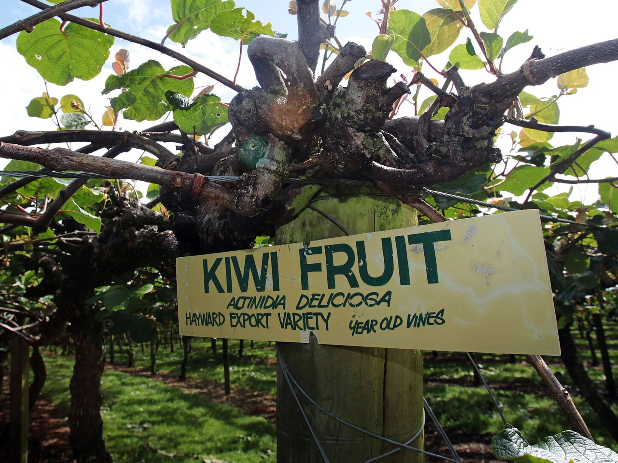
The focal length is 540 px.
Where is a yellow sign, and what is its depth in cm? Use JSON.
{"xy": [383, 290], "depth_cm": 63.2}
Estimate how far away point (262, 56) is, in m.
0.639
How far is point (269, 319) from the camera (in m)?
0.726
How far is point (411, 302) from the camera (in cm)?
61.5
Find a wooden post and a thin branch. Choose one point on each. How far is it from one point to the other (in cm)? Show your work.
Wooden post: at (348, 367), depth ≈ 68.9 cm
Thin branch: at (125, 36), depth ≈ 83.3 cm
Offset across the image ≈ 55.9 cm
Depth offset = 83.3 − 68.9 = 14.4 cm
Total distance = √(offset across the image² + depth offset²) = √(55.9² + 14.4²) = 57.7 cm
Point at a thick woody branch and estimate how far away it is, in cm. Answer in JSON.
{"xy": [123, 171], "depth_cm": 69.5}
